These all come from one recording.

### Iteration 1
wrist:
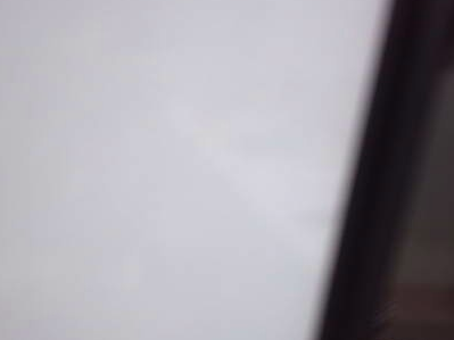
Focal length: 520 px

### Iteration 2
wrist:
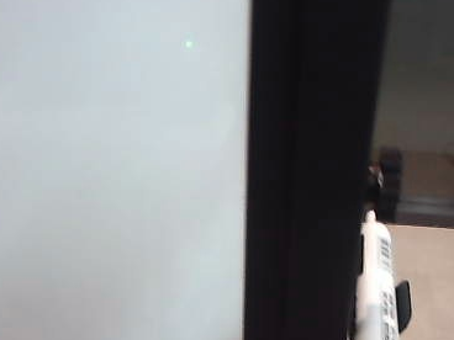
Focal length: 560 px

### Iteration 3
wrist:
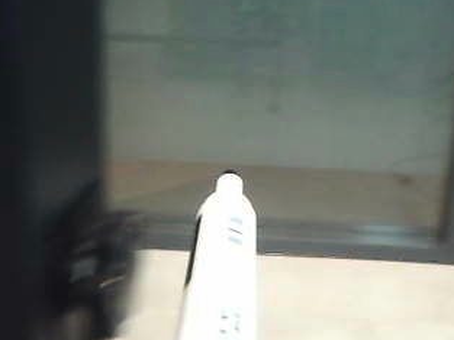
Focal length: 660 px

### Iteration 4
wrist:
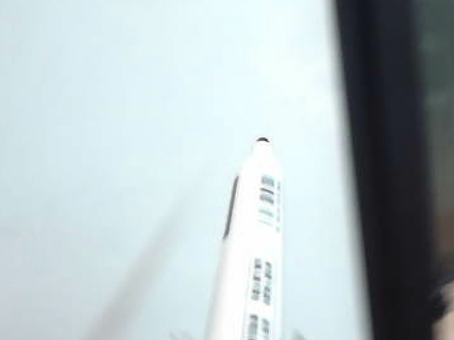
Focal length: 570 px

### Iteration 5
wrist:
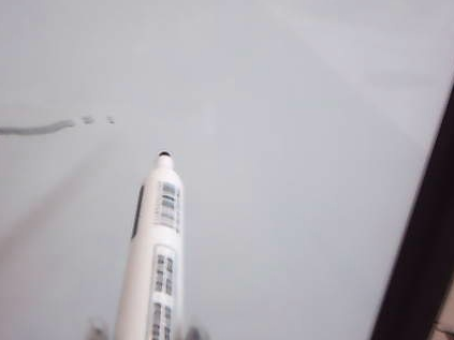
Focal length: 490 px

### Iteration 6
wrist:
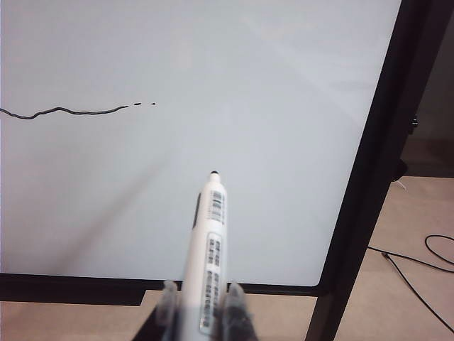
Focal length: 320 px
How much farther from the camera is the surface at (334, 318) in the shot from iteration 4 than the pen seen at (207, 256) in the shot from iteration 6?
19.6 centimeters
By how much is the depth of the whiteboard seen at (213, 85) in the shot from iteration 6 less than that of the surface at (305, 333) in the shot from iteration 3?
125.6 centimeters
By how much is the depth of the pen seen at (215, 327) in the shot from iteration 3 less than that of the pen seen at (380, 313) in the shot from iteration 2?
6.7 centimeters
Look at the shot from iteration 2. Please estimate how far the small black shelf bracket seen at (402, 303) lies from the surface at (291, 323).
4.5 centimeters
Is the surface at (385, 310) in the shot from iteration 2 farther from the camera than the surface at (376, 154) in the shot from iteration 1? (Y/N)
N
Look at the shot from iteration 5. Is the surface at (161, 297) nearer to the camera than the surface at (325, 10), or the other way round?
the surface at (161, 297)
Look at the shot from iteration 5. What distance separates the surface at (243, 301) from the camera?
36.3 centimeters
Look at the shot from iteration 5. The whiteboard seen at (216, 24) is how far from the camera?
27.7 centimeters
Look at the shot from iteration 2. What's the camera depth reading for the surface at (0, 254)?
20.8 centimeters
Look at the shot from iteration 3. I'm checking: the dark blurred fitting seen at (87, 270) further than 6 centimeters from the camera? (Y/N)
Y
